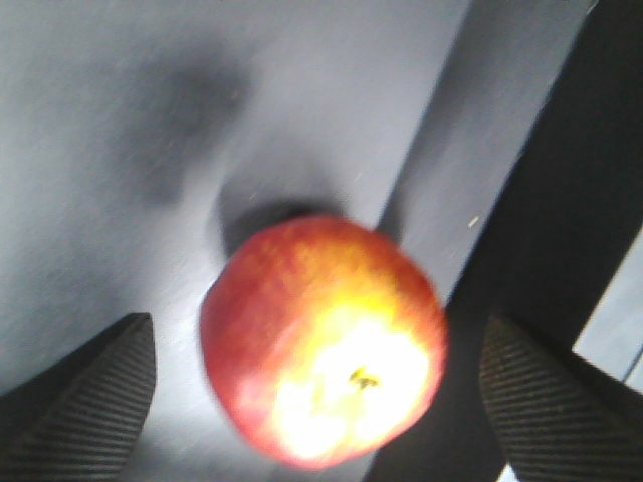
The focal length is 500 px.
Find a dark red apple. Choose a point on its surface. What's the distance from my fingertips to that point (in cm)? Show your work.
Where the fingertips would meet: pixel (322, 348), depth ≈ 12.0 cm
Dark red apple: pixel (325, 340), depth ≈ 13.9 cm
Ahead = object depth - fingertip depth = 13.9 - 12.0 = 1.9 cm
Right of the fingertips ≈ 0.1 cm
Down from the fingertips ≈ 0.3 cm
Straight-line distance = √(ahead² + right² + down²) = √(1.9² + 0.1² + 0.3²) = 1.9 cm
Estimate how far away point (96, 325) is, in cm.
20.3
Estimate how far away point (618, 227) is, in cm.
16.8
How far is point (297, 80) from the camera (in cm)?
18.6
